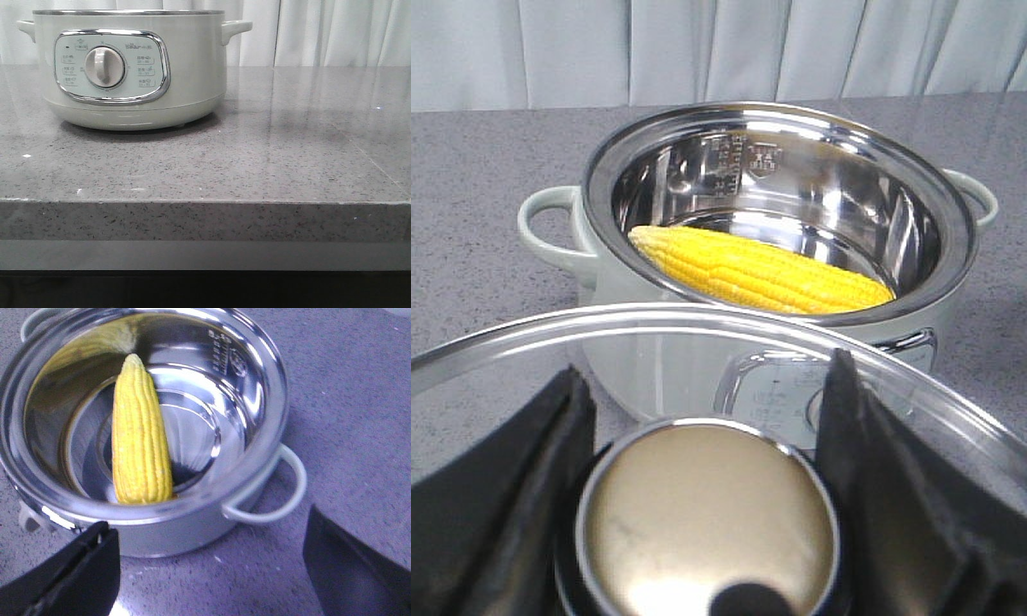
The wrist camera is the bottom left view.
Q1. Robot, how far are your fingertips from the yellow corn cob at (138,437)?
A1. 18.6cm

